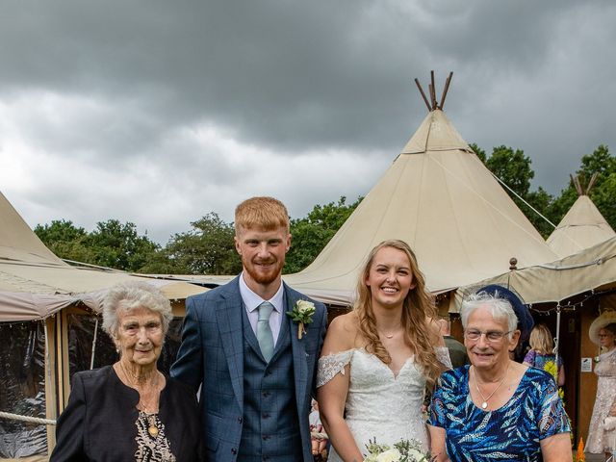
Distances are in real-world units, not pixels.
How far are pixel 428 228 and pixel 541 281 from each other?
658 cm

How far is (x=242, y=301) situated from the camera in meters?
2.74

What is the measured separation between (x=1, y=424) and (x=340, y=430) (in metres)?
7.04

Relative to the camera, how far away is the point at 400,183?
1427cm

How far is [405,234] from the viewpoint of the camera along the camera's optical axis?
43.9 ft

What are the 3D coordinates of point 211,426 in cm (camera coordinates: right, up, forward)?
(-38, -77, 262)

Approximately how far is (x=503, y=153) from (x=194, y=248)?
16572 mm

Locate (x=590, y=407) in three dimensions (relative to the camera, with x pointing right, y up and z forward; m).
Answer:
(3.68, -2.30, 8.67)

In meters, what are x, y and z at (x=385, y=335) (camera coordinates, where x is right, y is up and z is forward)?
(0.36, -0.48, 3.08)

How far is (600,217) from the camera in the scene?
2280 cm

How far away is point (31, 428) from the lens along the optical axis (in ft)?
27.9

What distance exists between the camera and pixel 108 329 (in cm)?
258

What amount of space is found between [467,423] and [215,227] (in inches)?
1284

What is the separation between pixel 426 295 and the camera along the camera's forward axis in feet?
10.2

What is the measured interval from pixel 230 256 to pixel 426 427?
31233 millimetres

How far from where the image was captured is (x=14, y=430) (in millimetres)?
8477

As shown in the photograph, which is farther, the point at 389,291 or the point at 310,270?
the point at 310,270

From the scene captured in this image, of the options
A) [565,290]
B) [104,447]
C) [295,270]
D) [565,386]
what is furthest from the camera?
[295,270]

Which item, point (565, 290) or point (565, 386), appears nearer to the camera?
point (565, 290)

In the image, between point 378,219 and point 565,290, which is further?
point 378,219

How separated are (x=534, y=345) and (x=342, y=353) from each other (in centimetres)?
525

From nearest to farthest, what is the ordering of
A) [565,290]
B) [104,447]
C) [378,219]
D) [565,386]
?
1. [104,447]
2. [565,290]
3. [565,386]
4. [378,219]

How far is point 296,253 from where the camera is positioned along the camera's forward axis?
108 feet
